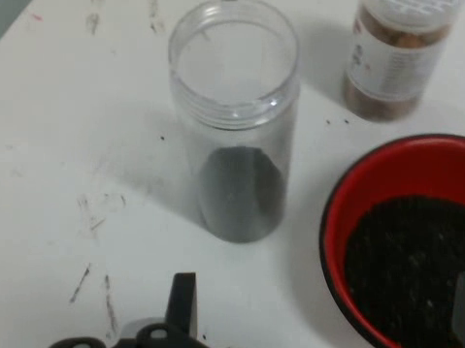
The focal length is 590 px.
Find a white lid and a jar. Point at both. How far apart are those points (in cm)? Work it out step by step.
White lid: pixel (416, 11), depth ≈ 34.9 cm
Jar: pixel (401, 27), depth ≈ 35.9 cm
Gap across the image ≈ 0.9 cm
Depth gap = 35.9 - 34.9 = 1.0 cm
Straight-line distance = sqrt(gap across the image^2 + depth gap^2) = sqrt(0.9^2 + 1.0^2) = 1.3 cm
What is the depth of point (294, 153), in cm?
44.8
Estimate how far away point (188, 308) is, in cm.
15.8
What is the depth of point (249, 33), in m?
0.277
